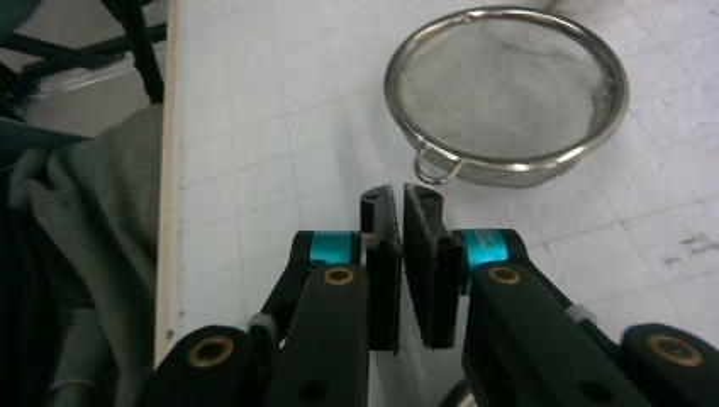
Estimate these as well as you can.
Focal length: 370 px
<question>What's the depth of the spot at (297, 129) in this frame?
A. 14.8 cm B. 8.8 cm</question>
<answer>A</answer>
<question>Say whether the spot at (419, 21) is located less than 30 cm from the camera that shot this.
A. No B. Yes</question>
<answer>B</answer>
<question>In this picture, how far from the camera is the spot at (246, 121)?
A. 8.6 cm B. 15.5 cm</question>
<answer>B</answer>
